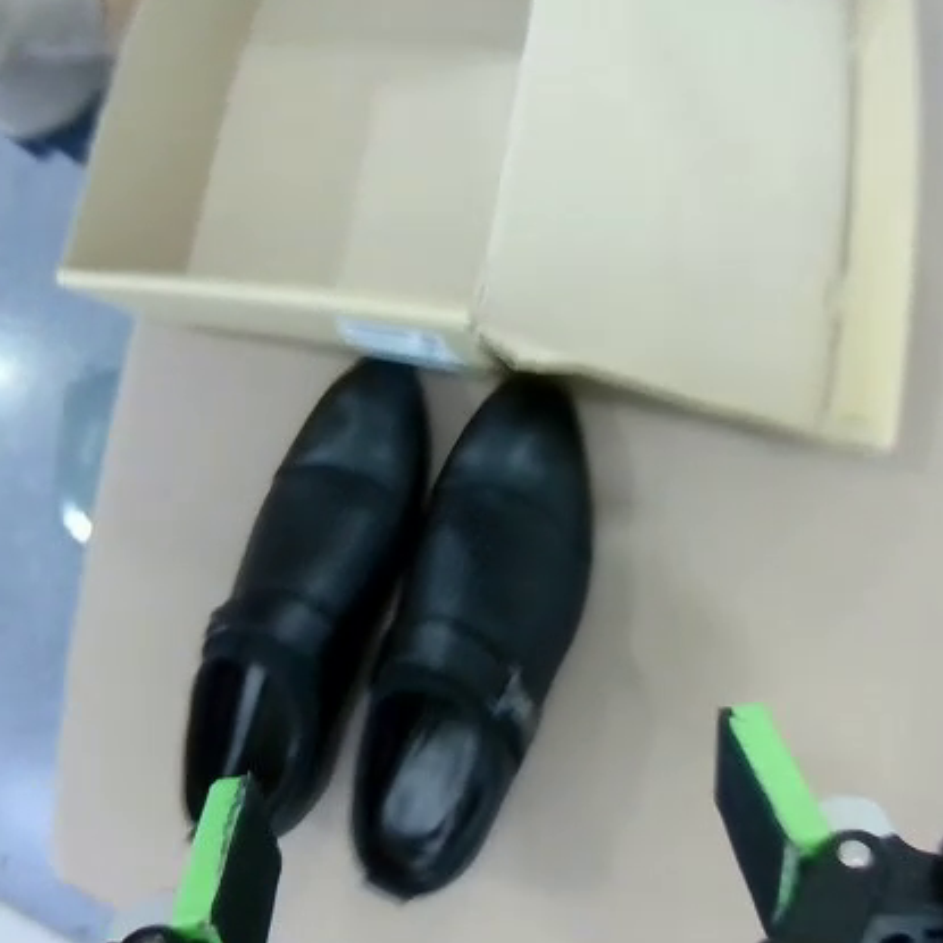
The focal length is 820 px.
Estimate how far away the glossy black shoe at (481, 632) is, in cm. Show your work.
Actual size: about 26.4 cm
Edges: (394, 894), (562, 390)
Size in the image = sqrt((562 - 394)^2 + (894 - 390)^2) = 531 px
Depth = focal length * actual size / size in the image = 820 * 26.4 / 531 = 40.8 cm
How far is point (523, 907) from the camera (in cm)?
44.6
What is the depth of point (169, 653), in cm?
50.0
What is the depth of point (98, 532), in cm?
51.0
